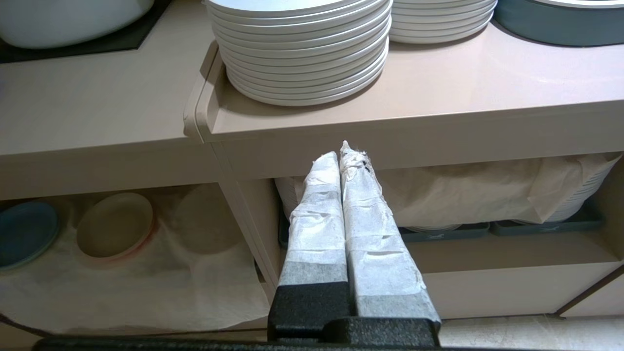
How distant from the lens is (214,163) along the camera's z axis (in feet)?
1.423

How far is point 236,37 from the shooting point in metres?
0.355

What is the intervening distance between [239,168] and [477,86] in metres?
0.340

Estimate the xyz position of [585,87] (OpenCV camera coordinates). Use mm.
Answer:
(347, -115, 391)

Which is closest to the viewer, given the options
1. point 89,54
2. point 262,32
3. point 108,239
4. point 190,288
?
point 262,32

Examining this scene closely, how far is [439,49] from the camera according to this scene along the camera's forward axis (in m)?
0.472

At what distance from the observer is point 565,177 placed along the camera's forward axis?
25.16 inches

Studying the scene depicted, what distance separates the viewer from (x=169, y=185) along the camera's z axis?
0.467 m

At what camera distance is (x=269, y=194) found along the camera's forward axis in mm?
682

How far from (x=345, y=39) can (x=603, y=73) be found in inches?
13.81

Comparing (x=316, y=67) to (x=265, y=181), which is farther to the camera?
(x=265, y=181)

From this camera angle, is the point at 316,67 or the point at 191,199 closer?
the point at 316,67

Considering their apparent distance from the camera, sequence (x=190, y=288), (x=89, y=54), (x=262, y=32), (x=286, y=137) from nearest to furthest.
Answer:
(x=262, y=32) → (x=286, y=137) → (x=89, y=54) → (x=190, y=288)

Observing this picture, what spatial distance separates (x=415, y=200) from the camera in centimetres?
65.6

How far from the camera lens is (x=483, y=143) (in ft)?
1.370

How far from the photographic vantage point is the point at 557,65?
422 millimetres

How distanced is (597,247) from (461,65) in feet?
2.329

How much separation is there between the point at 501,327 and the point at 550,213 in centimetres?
53.3

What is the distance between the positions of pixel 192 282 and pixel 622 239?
1082mm

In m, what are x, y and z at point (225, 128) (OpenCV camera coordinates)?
(-0.111, -0.062, 0.396)

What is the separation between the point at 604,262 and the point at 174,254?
106.2cm

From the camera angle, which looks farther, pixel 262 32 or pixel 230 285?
pixel 230 285

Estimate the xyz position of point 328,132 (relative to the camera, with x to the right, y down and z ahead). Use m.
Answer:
(0.020, -0.056, 0.394)
